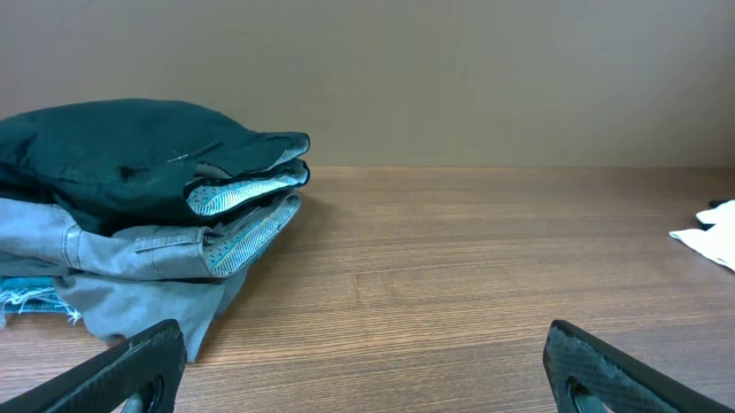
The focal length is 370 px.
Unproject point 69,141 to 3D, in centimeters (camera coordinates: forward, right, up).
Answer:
(29.4, -23.8, 5.3)

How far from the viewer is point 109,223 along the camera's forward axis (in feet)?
0.893

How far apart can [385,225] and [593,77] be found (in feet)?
1.538

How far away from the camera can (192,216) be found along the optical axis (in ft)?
0.861

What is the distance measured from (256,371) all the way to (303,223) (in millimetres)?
213

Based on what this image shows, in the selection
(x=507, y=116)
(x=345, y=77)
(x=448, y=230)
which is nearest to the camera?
(x=448, y=230)

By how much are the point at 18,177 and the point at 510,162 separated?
2.202 feet

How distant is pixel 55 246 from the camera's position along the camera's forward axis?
25.9cm

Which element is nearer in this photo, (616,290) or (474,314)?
(474,314)

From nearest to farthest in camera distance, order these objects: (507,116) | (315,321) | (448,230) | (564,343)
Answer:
(564,343), (315,321), (448,230), (507,116)

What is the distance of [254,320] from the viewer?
12.62 inches

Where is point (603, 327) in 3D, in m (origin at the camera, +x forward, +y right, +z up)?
(0.350, 0.223, -0.114)

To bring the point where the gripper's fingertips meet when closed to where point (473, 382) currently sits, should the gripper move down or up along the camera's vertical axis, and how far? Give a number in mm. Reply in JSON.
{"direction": "down", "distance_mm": 102}

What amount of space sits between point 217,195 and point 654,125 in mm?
798

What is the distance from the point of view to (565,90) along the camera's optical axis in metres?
0.638

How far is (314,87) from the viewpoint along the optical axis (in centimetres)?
56.0

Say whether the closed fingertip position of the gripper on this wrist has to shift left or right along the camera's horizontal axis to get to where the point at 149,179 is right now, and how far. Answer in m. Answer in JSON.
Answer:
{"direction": "left", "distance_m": 0.156}

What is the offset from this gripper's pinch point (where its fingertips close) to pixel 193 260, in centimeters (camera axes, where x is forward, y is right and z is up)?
(17.0, -12.4, -0.5)

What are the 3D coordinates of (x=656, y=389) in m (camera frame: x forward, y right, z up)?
(0.061, 0.048, -0.030)

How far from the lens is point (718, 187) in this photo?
27.48 inches

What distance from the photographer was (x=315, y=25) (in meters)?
0.518

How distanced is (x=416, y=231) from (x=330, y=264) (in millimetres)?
129

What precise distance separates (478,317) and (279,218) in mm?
221

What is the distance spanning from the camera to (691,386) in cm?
30.1

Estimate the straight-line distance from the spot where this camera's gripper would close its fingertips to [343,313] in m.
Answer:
0.252

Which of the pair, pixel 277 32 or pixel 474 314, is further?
pixel 277 32

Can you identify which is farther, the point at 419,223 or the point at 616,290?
the point at 419,223
